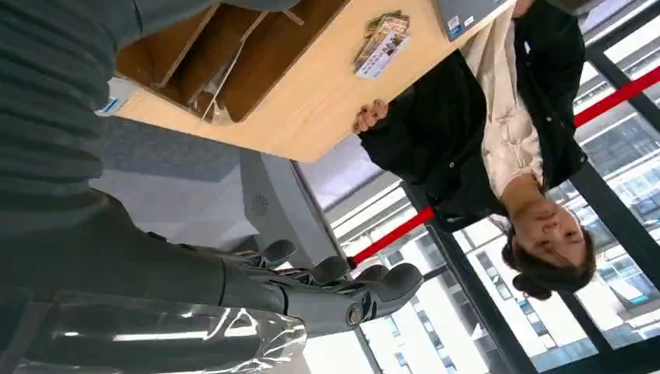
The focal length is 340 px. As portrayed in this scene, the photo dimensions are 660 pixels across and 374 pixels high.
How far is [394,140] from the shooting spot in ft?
2.82

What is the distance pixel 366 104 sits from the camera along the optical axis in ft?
2.08

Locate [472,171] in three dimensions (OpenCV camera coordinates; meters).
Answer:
(0.369, -0.046, 0.876)

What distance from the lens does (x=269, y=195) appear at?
4.711 ft

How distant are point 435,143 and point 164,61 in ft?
2.42

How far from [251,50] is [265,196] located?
47.85 inches

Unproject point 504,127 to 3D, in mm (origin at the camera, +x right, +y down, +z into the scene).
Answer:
(440, -157, 846)

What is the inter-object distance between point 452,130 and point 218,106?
687 millimetres

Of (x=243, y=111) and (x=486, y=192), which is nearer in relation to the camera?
(x=243, y=111)

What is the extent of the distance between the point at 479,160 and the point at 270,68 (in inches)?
29.38

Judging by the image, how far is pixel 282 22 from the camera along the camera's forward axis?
0.25m

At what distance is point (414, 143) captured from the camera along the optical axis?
2.882ft

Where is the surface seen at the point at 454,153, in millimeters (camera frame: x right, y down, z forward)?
(316, -93, 855)

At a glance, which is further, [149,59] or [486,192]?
[486,192]

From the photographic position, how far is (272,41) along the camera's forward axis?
25.2 centimetres

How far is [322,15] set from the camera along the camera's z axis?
23.0cm

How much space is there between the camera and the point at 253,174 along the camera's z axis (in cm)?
149.2

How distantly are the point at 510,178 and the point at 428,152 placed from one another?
240 millimetres

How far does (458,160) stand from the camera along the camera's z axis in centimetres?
85.9

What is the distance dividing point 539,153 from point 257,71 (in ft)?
2.90
